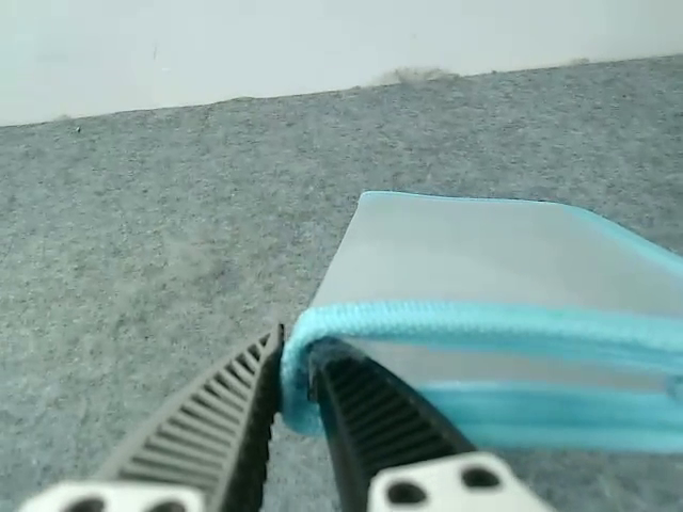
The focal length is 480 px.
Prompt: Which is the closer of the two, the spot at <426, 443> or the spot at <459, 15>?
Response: The spot at <426, 443>.

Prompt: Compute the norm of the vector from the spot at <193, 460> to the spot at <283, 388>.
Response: About 0.037 m.

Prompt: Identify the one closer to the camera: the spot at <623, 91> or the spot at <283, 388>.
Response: The spot at <283, 388>.

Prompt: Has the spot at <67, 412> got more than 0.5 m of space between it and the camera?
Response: No.

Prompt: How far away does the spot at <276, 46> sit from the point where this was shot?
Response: About 0.401 m.

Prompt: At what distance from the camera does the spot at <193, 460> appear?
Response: About 0.081 m.

